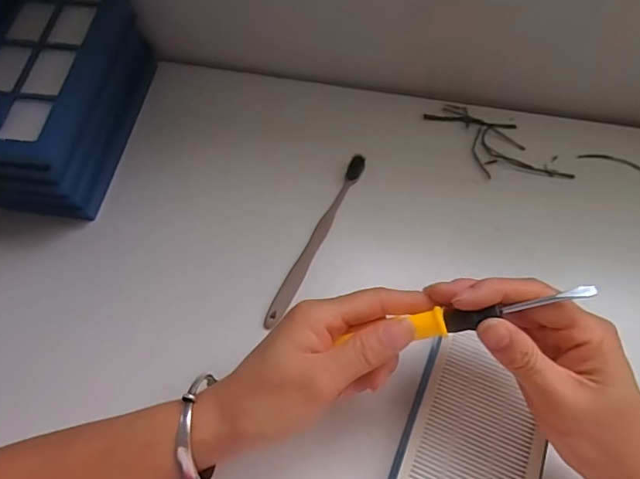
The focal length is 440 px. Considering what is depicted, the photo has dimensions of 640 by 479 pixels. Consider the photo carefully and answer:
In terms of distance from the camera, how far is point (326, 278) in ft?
1.190

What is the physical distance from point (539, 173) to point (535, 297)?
0.214m

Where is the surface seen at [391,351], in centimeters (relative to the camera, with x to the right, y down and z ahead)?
(3.8, 6.1, 23.9)

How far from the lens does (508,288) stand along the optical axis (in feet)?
0.778

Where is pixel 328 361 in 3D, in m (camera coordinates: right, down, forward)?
(0.005, 0.064, 0.233)

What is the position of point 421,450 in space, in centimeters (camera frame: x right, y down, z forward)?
(6.7, 13.9, 29.1)

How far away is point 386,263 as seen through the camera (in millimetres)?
376

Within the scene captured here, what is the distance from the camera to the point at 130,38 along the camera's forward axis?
39.5 centimetres

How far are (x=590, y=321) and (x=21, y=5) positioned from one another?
1.544 ft

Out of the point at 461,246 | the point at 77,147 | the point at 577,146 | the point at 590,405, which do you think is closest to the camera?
the point at 590,405

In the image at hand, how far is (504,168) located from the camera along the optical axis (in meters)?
0.409

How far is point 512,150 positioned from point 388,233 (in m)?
0.149

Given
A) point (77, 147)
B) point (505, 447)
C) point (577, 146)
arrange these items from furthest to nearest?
point (577, 146), point (77, 147), point (505, 447)

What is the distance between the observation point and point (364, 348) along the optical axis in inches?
9.36

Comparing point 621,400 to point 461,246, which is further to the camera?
point 461,246

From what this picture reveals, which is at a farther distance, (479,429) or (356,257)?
(356,257)

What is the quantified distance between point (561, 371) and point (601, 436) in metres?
0.034

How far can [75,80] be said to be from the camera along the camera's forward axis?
329mm

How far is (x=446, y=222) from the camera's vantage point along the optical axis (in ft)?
1.287

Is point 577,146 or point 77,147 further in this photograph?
point 577,146

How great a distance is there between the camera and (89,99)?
0.347 m

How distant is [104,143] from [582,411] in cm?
38.8

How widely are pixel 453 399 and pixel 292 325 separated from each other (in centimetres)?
13.6
